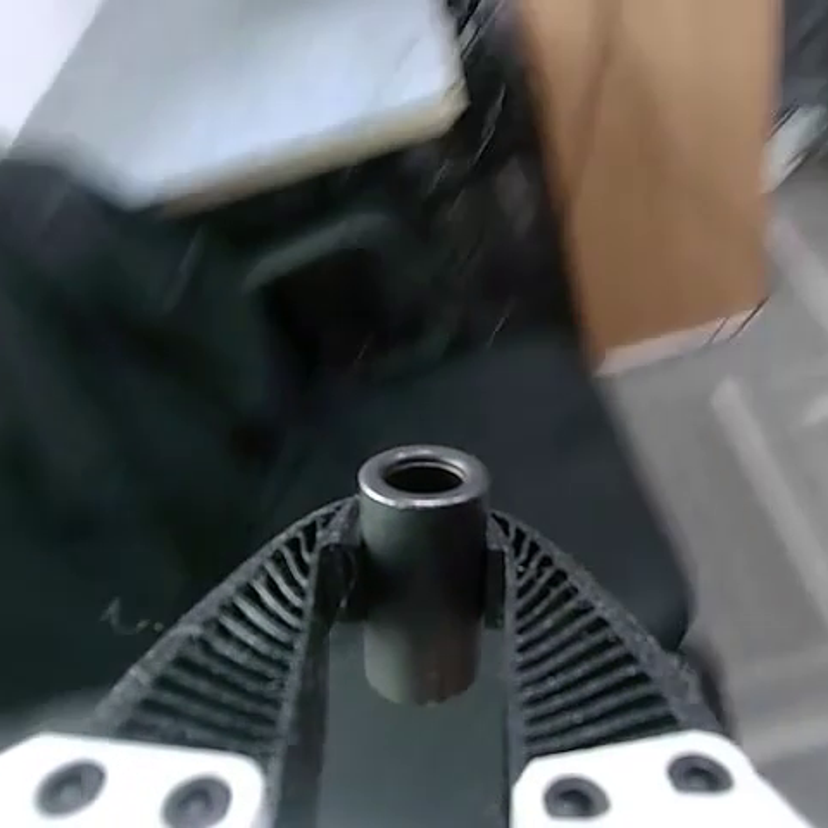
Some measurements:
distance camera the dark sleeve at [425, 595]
Roughly 12.3 centimeters
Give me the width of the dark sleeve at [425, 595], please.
Roughly 1.8 centimeters
